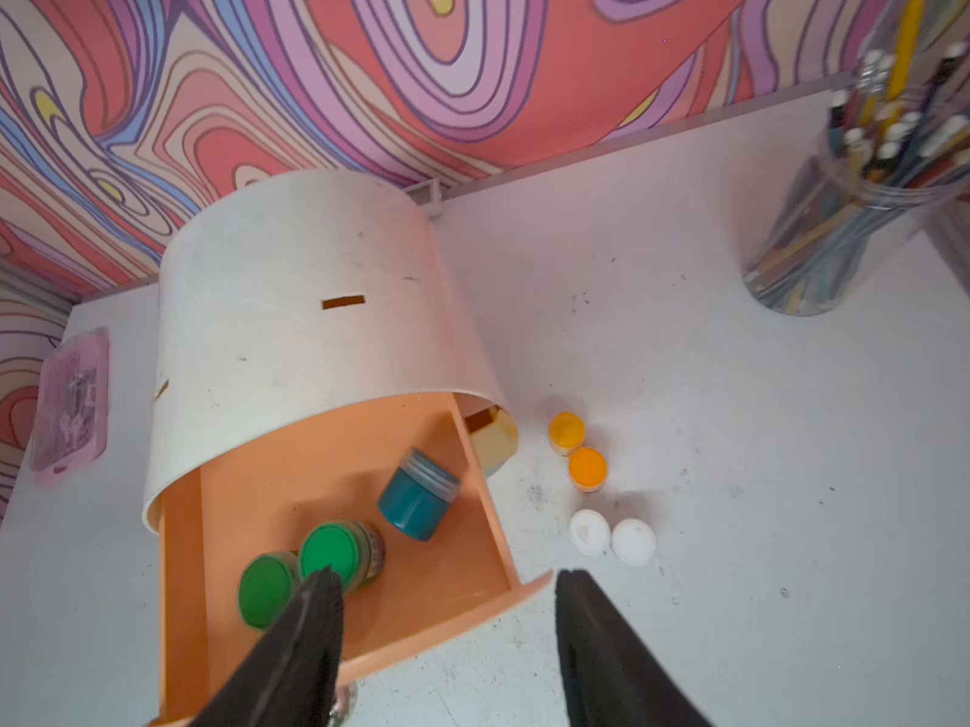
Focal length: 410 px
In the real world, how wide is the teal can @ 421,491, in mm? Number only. 36
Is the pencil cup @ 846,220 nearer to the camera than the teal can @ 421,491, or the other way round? teal can
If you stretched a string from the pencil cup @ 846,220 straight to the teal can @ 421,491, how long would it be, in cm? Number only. 33
